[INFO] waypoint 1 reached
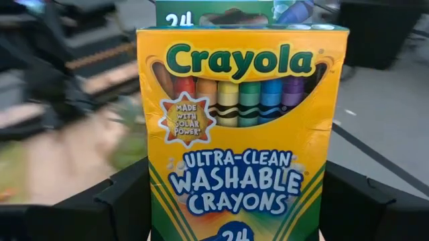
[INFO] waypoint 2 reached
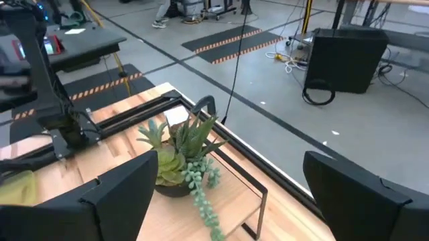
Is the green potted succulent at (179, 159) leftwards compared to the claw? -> Yes
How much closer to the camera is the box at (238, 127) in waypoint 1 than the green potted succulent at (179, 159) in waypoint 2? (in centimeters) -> 25.2
